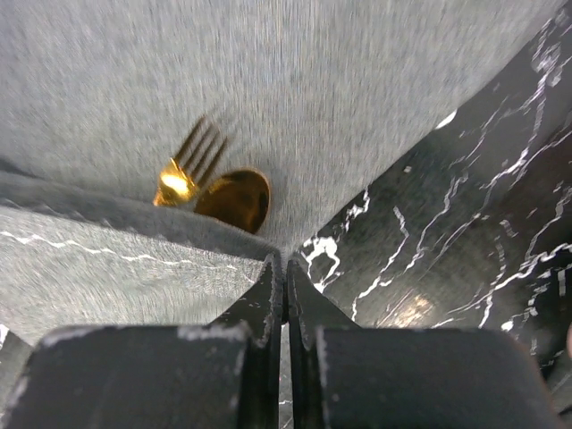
Query: Distance, the point at 440,25 to the point at 222,46 in inches? Return JSON.
Result: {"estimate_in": 5.2}
Query: Guess how far the point at 440,25 is from the lens. Measure in inches. Return JSON.
Result: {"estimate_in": 8.1}
Query: I want to know how far the point at 325,357 is from the camera. Measure in inches. Return JSON.
Result: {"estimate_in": 1.4}
Query: What is the Euclidean distance between the point at 241,174 and the point at 461,116 in inches? Return JSON.
Result: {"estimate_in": 5.6}
Query: Is the separation between the point at 542,71 and the camera under 17 inches? Return JSON.
Result: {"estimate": true}
Query: At what distance from the camera does the point at 222,46 appear in inches? Return JSON.
Result: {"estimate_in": 8.4}
Query: what depth is the point at 461,116 at
Measure in inches. Return JSON.
Result: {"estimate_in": 8.5}
Query: Looking at this photo, what's the depth of the point at 169,123 in inches? Return JSON.
Result: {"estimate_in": 8.8}
